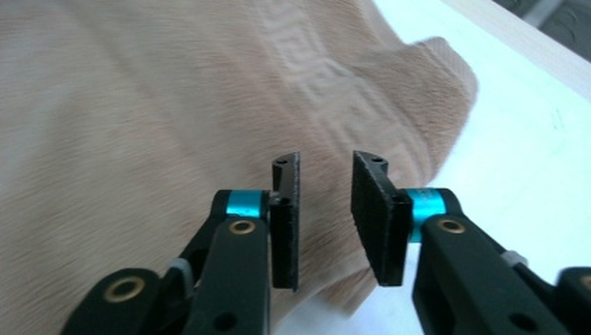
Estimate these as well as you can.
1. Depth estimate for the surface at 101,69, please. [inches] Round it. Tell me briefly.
The camera is 8 in from the surface at 101,69.
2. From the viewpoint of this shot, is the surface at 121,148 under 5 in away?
No.
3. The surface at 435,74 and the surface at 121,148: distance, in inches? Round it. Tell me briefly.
~8 in
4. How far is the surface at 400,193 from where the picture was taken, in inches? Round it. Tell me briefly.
Estimated at 3 in.
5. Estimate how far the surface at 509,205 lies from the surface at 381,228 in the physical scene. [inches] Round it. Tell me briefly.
6 in
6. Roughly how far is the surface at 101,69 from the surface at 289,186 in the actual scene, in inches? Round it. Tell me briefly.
Straight line: 8 in.
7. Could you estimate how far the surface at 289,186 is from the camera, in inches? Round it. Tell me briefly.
Roughly 3 in from the viewpoint.
